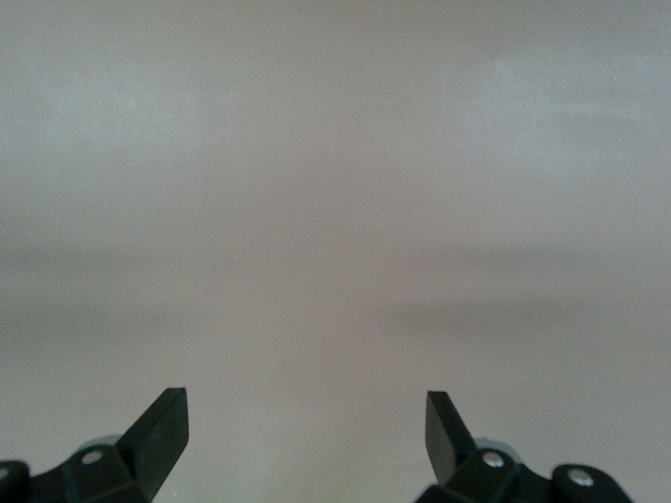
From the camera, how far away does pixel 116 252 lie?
51.5 centimetres

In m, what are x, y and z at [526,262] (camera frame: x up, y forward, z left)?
(-0.012, 0.536, -0.250)

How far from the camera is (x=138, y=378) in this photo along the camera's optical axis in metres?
0.550

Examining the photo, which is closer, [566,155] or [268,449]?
[566,155]

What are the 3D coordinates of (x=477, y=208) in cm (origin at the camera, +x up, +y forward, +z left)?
(5.8, 52.0, -17.9)

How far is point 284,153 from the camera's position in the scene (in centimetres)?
49.9

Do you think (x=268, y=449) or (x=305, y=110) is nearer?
(x=305, y=110)

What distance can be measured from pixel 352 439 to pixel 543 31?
587mm

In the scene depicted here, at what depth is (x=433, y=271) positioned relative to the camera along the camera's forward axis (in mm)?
535

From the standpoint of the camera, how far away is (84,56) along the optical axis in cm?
46.9

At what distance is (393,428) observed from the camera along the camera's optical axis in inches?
22.77

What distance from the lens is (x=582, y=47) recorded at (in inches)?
19.13

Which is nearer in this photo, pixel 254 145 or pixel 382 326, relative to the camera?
pixel 254 145

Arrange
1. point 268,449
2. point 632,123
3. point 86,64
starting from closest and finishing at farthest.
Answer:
point 86,64 < point 632,123 < point 268,449

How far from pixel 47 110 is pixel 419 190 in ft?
1.509

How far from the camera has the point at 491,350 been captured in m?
0.560

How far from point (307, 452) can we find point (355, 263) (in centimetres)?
28.7

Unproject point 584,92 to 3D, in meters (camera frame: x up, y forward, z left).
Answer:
(0.198, 0.496, -0.304)

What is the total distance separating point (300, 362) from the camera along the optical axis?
553mm

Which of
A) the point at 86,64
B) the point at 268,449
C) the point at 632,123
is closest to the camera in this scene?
the point at 86,64

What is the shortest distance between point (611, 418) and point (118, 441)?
688 millimetres

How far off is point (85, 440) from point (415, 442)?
18.45 inches
